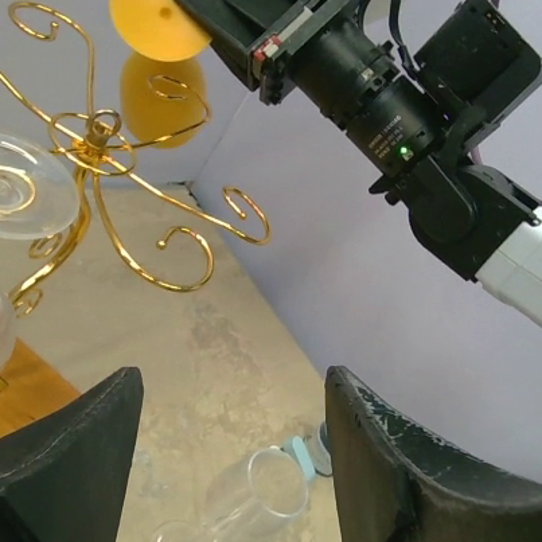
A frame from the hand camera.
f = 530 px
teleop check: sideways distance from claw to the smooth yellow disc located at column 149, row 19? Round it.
0.07 meters to the left

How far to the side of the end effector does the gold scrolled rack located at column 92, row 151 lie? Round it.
0.10 meters to the left

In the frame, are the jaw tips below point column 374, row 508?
no

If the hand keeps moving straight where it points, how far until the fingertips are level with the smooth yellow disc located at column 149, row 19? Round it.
0.30 meters

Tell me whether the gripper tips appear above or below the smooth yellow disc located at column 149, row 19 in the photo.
below

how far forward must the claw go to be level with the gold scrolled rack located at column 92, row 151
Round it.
0.20 meters

